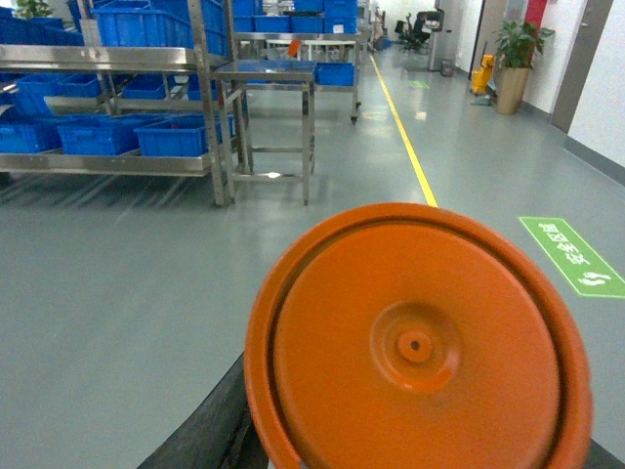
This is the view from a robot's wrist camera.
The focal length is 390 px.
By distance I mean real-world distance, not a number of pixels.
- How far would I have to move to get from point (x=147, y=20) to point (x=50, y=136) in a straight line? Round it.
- 1.0 meters
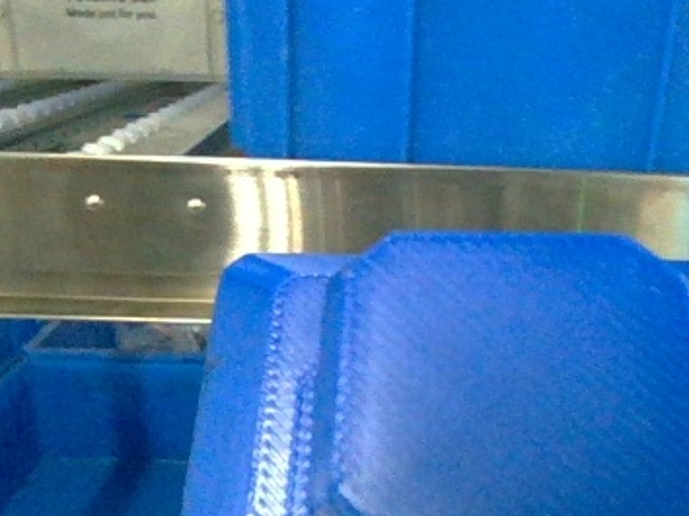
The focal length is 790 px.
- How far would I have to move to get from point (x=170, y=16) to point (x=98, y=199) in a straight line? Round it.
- 0.7 meters
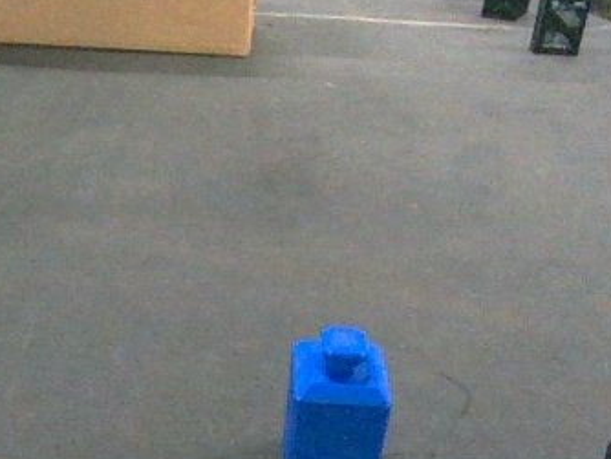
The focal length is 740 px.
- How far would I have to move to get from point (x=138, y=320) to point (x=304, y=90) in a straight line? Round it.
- 0.6 meters
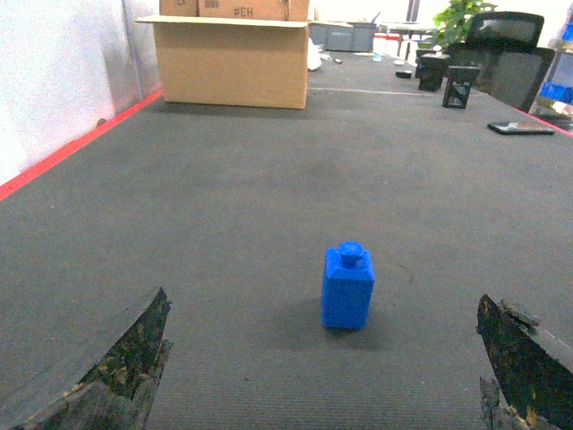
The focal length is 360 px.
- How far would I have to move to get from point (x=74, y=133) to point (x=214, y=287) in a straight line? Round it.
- 0.7 meters
